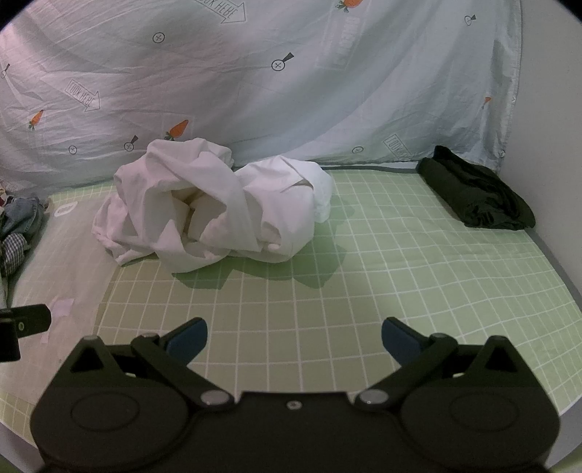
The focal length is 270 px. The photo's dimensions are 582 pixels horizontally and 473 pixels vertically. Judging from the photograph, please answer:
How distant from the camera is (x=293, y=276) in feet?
1.357

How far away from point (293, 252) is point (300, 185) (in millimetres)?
142

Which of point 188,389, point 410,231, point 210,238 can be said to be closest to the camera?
point 188,389

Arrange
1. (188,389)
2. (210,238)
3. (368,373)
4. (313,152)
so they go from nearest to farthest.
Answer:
(188,389)
(368,373)
(210,238)
(313,152)

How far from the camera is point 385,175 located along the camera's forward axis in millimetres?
652

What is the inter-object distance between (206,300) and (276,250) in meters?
0.130

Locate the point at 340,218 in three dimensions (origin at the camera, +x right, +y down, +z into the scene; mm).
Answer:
(84, -68, 516)

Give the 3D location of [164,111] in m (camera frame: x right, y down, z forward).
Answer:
(-0.304, -0.328, 0.510)

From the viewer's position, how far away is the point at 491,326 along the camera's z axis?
311 mm

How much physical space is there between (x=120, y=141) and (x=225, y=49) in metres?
0.340

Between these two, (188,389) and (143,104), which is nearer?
(188,389)

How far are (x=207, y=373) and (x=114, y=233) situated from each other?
315 mm

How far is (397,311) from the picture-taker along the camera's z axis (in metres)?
0.362

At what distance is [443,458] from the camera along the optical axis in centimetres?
3.4

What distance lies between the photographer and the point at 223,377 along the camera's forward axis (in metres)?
0.297

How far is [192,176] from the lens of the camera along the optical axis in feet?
1.101

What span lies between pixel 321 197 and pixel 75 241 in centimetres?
55.6

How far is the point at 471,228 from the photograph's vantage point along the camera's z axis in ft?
1.605

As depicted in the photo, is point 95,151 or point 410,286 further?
point 95,151

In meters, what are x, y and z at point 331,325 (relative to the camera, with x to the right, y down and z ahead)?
(0.046, 0.096, 0.352)

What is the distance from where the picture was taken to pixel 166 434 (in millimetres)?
40

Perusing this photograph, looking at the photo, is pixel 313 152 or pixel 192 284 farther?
pixel 313 152

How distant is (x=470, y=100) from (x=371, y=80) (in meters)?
0.297
